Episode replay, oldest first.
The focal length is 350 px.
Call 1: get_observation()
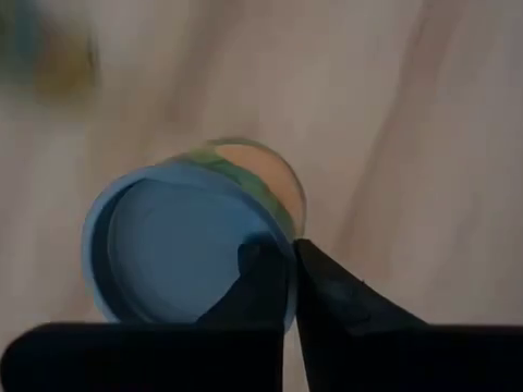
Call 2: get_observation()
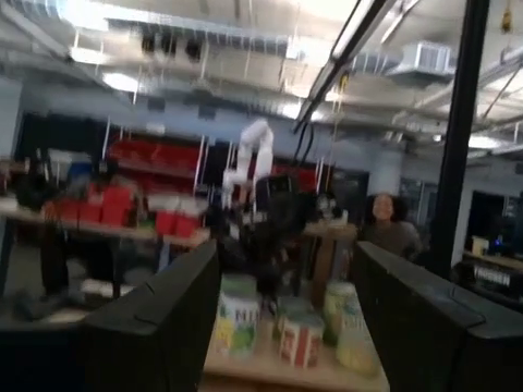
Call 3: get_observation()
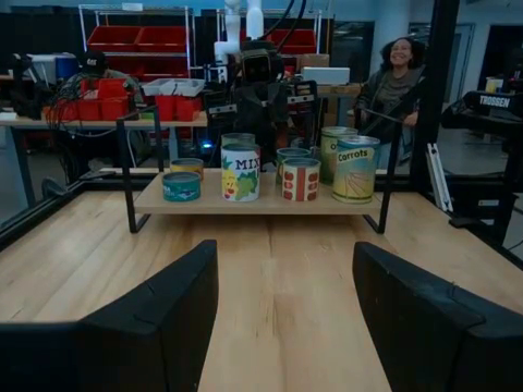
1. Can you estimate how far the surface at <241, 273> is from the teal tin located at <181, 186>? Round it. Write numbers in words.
Twenty centimetres.
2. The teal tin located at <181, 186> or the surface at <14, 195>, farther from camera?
The surface at <14, 195>.
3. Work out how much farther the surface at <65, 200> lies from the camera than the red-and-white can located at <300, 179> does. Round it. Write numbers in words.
Twelve centimetres.
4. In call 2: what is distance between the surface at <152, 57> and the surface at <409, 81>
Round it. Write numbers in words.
Two hundred ninety-four centimetres.
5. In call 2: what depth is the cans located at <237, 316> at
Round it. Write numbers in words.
Fifty centimetres.
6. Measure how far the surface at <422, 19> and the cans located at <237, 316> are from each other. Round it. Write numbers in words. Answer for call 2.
Three hundred sixty-two centimetres.
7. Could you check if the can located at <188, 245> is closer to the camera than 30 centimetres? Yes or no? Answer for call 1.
Yes.
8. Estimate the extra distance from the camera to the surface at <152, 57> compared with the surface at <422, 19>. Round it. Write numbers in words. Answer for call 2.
Eighty-seven centimetres.
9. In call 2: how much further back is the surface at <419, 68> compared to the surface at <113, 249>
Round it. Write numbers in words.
Fifty-nine centimetres.
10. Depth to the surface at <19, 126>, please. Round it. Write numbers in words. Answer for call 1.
Twenty-three centimetres.
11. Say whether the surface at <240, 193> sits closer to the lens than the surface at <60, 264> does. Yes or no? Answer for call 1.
Yes.
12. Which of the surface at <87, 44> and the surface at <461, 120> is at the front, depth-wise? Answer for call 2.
The surface at <461, 120>.
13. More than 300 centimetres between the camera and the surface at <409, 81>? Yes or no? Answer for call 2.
Yes.
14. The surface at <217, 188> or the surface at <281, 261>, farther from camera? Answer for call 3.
The surface at <217, 188>.
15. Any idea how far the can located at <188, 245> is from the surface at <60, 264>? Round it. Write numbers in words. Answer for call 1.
Seventeen centimetres.
